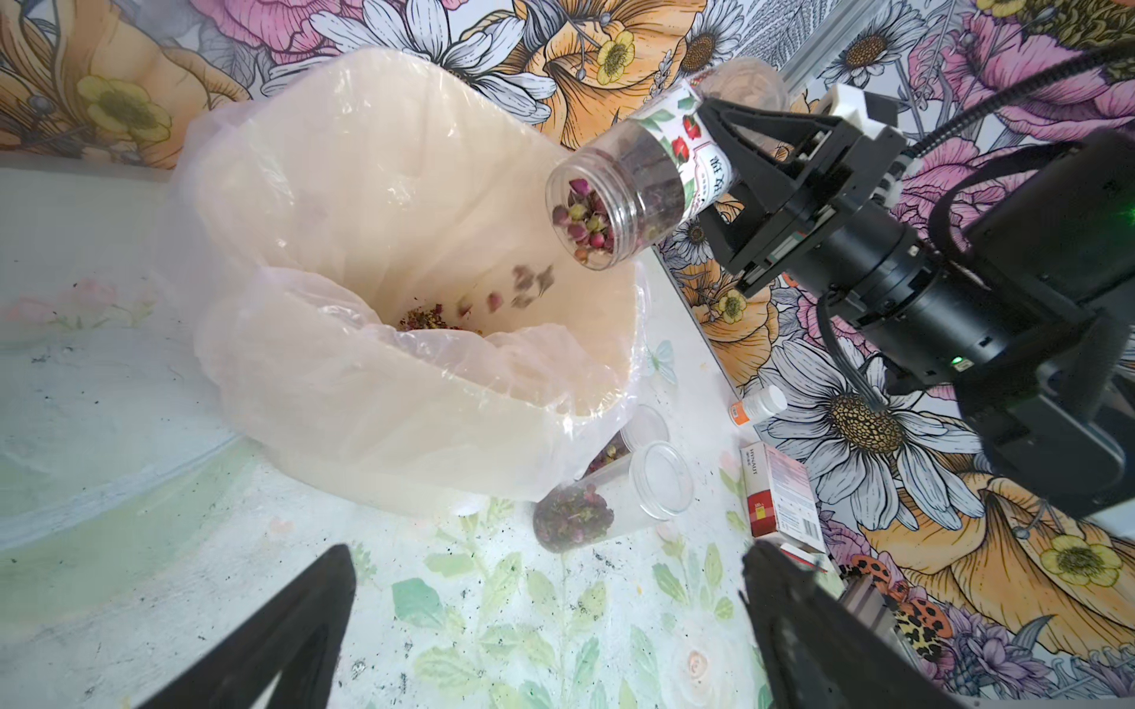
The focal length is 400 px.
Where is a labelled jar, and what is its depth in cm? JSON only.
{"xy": [652, 171], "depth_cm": 21.9}
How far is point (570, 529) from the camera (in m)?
0.38
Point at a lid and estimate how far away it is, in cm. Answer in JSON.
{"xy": [660, 474], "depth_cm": 30.9}
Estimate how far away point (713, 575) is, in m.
0.51
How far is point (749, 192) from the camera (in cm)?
25.3
